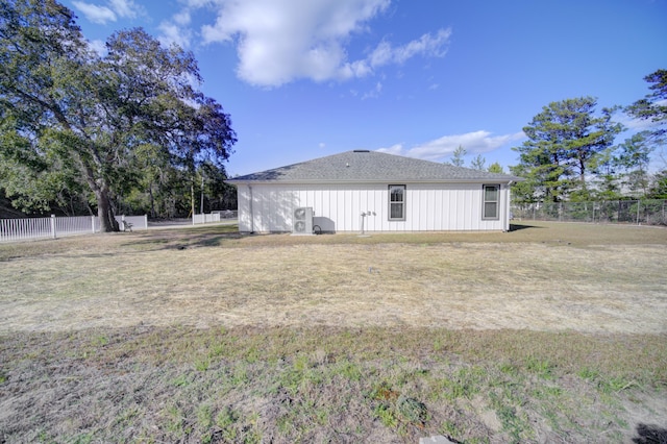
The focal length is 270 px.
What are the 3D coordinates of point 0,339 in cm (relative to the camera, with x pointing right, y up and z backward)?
(-334, -117, -272)

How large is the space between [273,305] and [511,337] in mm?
2733

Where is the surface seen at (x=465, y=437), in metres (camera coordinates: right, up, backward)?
(0.73, -1.20, -1.51)

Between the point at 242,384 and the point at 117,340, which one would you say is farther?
the point at 117,340

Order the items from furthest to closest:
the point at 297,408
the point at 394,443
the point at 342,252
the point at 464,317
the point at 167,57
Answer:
the point at 167,57 > the point at 342,252 > the point at 464,317 > the point at 297,408 > the point at 394,443

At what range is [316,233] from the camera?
12438 millimetres

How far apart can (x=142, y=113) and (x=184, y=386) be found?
15064mm

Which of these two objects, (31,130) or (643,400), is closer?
(643,400)

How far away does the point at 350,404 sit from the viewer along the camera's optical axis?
69.6 inches

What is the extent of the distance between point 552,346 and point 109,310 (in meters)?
5.02

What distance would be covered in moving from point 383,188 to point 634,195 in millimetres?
24616

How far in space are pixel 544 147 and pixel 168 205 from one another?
144 feet

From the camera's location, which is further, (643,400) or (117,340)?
(117,340)

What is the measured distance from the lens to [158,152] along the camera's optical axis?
41.3 feet

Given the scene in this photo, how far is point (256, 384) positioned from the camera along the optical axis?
1.98 metres

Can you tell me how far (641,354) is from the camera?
2357mm

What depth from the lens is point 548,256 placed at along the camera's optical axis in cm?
696

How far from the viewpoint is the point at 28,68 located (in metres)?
10.8

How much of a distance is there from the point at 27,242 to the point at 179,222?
61.3 feet

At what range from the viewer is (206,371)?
2.12 metres

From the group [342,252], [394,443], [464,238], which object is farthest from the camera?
[464,238]

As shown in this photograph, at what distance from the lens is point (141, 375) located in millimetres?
2088

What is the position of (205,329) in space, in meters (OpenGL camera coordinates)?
(-1.36, -1.15, -2.89)
